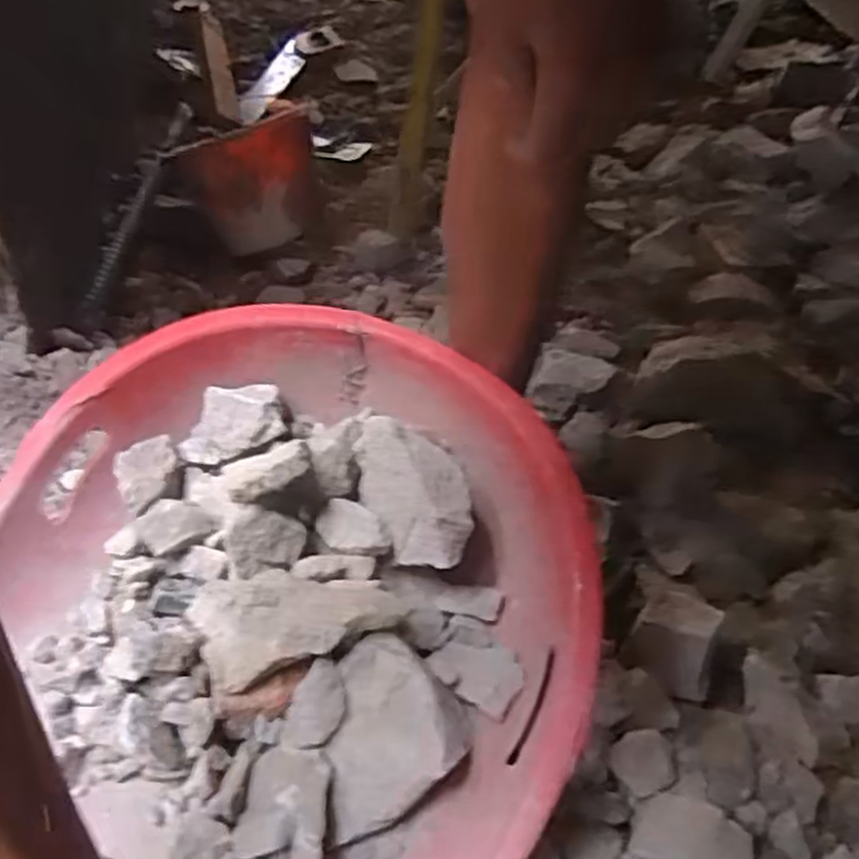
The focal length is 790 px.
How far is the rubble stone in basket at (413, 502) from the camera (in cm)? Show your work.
Endpoints: (371, 415), (454, 568)
Real size ≈ 13.0 cm
Size in the image = √((454 - 371)² + (568 - 415)²) = 174 px
Distance = focal length · real size / size in the image = 790 · 13.0 / 174 = 59.0 cm
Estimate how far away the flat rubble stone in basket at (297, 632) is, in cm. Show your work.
Endpoints: (210, 684), (402, 602)
Real size ≈ 14.0 cm
Size in the image = √((402 - 210)² + (684 - 602)²) = 209 px
Distance = focal length · real size / size in the image = 790 · 14.0 / 209 = 52.9 cm
